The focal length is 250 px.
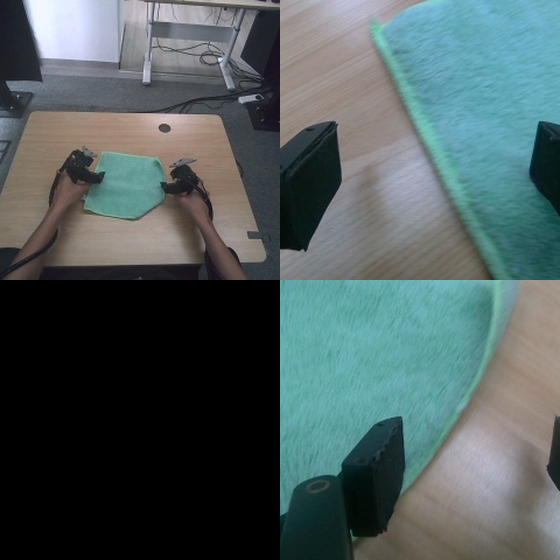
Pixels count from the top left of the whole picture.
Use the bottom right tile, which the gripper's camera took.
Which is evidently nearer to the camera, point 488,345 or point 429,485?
point 429,485

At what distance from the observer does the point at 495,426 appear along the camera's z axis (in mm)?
118

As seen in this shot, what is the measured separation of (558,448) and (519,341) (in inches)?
2.96

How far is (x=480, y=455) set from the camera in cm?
11.4

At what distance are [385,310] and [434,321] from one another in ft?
0.10

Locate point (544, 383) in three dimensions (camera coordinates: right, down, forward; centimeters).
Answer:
(6.4, -1.9, 12.4)

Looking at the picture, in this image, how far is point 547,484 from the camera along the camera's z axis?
106mm

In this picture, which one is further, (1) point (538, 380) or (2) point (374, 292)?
(2) point (374, 292)

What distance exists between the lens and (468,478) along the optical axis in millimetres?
111

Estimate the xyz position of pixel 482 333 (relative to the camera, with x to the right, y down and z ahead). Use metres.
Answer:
(0.035, -0.049, 0.139)

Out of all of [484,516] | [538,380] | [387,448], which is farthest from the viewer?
[538,380]

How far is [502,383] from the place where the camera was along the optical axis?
12.6cm

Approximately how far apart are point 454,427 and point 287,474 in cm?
7.6

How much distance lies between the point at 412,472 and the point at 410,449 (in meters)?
0.01

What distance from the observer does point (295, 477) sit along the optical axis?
118 mm

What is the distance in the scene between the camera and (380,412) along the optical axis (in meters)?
0.13

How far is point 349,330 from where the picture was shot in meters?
0.15
